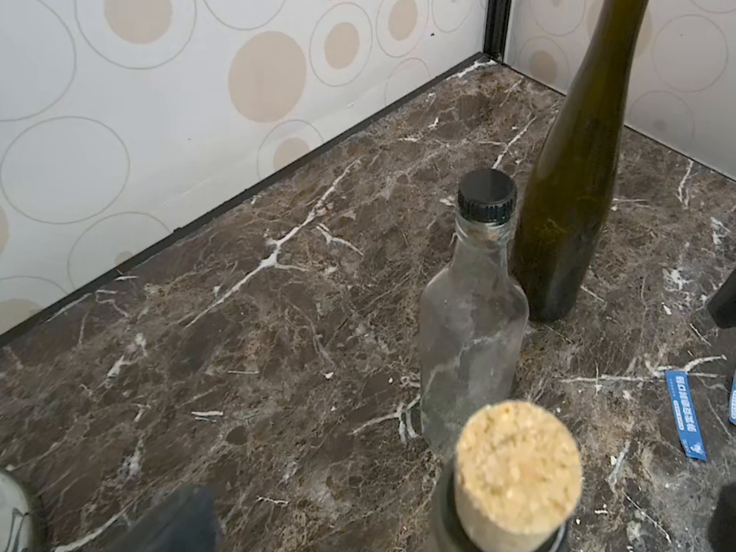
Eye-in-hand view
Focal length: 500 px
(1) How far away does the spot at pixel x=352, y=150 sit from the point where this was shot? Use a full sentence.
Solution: From the viewpoint of this photo, the spot at pixel x=352, y=150 is 67.2 centimeters away.
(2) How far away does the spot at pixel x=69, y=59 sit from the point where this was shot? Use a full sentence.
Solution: From the viewpoint of this photo, the spot at pixel x=69, y=59 is 47.8 centimeters away.
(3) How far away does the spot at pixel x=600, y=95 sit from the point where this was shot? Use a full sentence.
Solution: From the viewpoint of this photo, the spot at pixel x=600, y=95 is 31.8 centimeters away.
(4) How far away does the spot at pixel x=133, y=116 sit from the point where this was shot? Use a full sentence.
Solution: From the viewpoint of this photo, the spot at pixel x=133, y=116 is 54.1 centimeters away.
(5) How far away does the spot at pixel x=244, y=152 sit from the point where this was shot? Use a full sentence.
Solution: From the viewpoint of this photo, the spot at pixel x=244, y=152 is 64.9 centimeters away.
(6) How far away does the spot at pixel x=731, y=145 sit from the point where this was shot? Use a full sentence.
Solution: From the viewpoint of this photo, the spot at pixel x=731, y=145 is 63.0 centimeters away.
